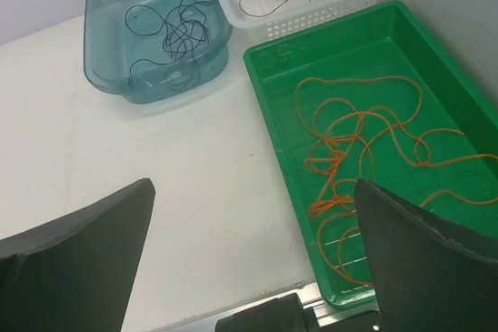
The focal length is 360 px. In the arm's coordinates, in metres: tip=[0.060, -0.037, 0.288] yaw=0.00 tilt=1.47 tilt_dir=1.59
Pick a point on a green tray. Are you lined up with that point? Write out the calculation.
Green tray: at (271, 75)
Spot straight below the gripper: (311, 301)
Gap right in the picture ~ -0.035 m
Gap up in the picture ~ 0.337 m
Picture right, in the arm's axes = (cos(yaw), sin(yaw)) = (cos(0.00), sin(0.00)) = (1.000, 0.000)
Picture up, in the arm's axes = (-sin(yaw), cos(yaw)) = (0.000, 1.000)
Move = gap right * picture right + gap up * picture up = -0.035 * (1.000, 0.000) + 0.337 * (0.000, 1.000) = (-0.035, 0.337) m
New position = tip + move = (0.060, -0.037) + (-0.035, 0.337) = (0.025, 0.300) m
Distance to move = sqrt((-0.035)**2 + 0.337**2) = 0.339 m
Lined up (within 0.02 m)? 0.339 >= 0.02, so no
